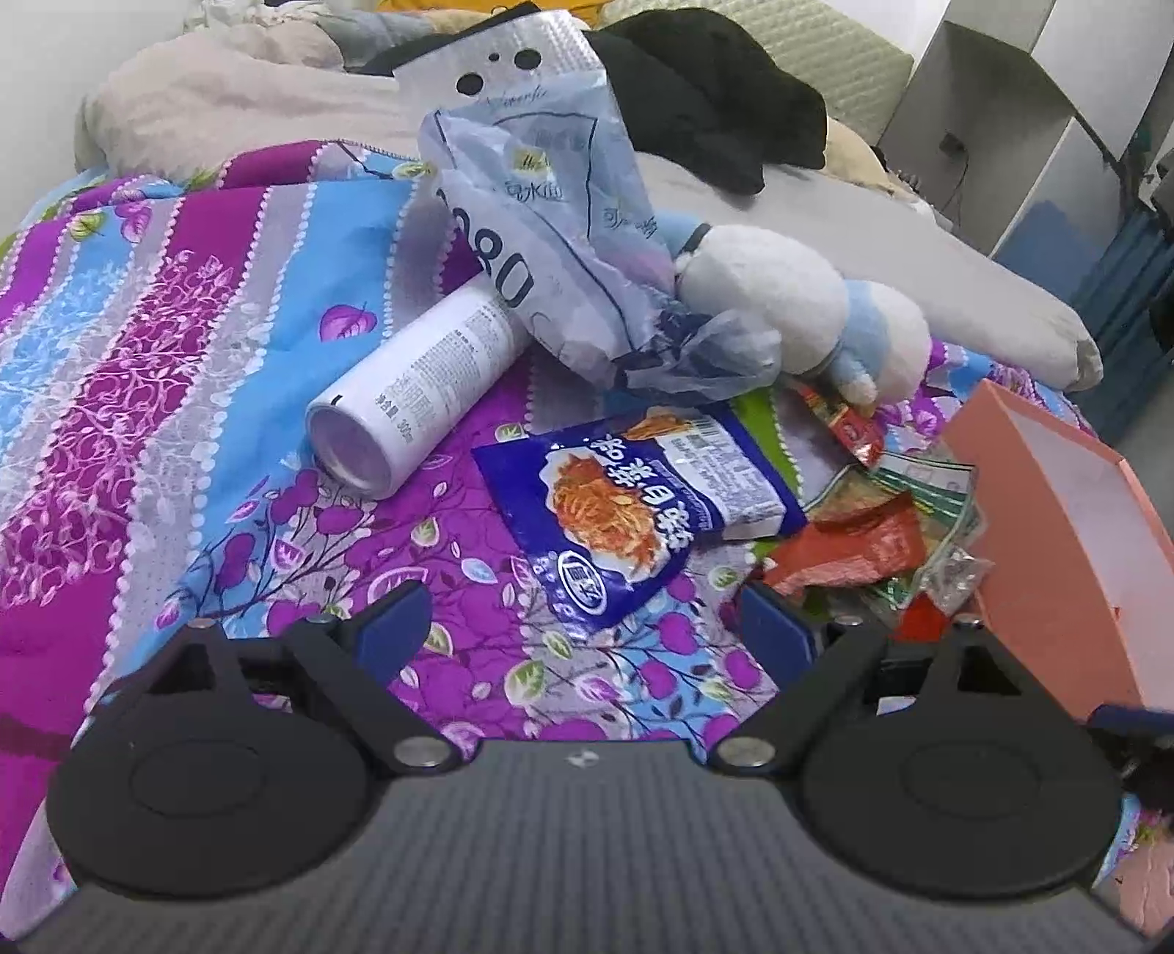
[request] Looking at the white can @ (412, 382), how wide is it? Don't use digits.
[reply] Two inches.
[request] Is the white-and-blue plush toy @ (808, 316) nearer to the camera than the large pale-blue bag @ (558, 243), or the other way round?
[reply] The large pale-blue bag.
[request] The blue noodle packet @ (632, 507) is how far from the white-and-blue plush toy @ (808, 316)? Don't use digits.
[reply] Eight inches.
